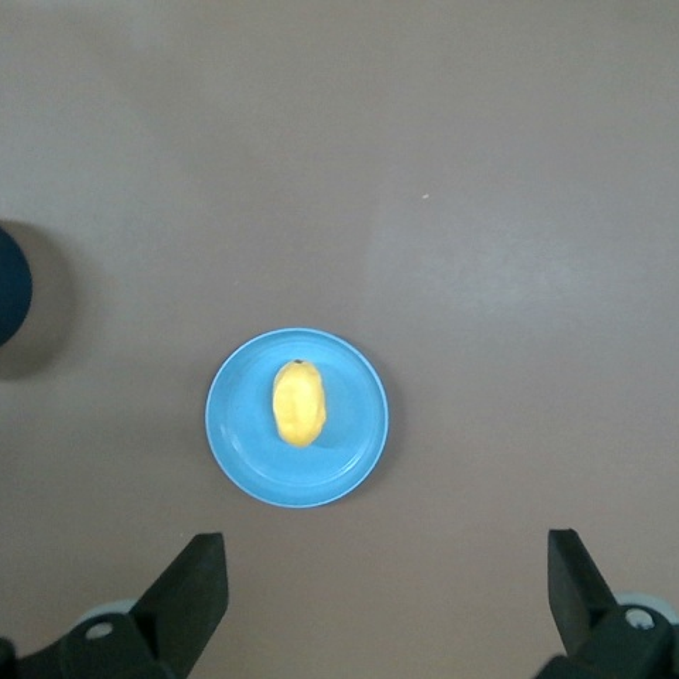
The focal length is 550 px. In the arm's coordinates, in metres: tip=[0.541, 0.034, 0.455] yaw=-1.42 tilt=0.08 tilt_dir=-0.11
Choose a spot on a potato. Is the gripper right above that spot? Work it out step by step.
Potato: pixel (297, 405)
Spot straight below the gripper: (402, 379)
Gap right in the picture: about -0.105 m
Gap up in the picture: about -0.018 m
Picture right, in the arm's axes = (cos(yaw), sin(yaw)) = (cos(-1.42), sin(-1.42)) = (0.150, -0.989)
Picture up, in the arm's axes = (-sin(yaw), cos(yaw)) = (0.989, 0.150)
Move = gap right * picture right + gap up * picture up = -0.105 * (0.150, -0.989) + (-0.018) * (0.989, 0.150) = (-0.034, 0.101) m
Goal = tip + move = (0.541, 0.034) + (-0.034, 0.101) = (0.507, 0.135) m
Length of the move = sqrt((-0.034)^2 + 0.101^2) = 0.107 m
Lined up (within 0.02 m)? 0.107 >= 0.02, so no
